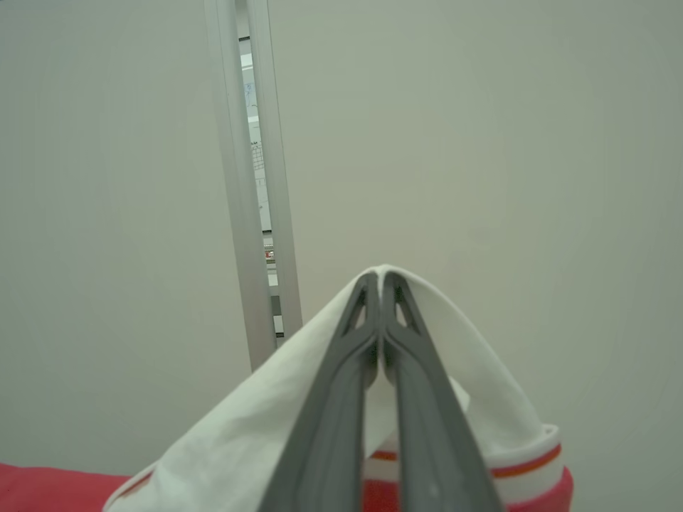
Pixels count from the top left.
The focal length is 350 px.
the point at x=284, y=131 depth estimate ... 48.7 centimeters
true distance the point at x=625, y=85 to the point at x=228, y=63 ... 52.1 centimeters
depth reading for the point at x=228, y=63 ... 50.8 centimeters
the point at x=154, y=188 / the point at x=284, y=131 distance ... 21.2 centimeters
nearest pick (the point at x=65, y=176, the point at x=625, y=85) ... The point at x=625, y=85
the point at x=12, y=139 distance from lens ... 57.4 centimeters
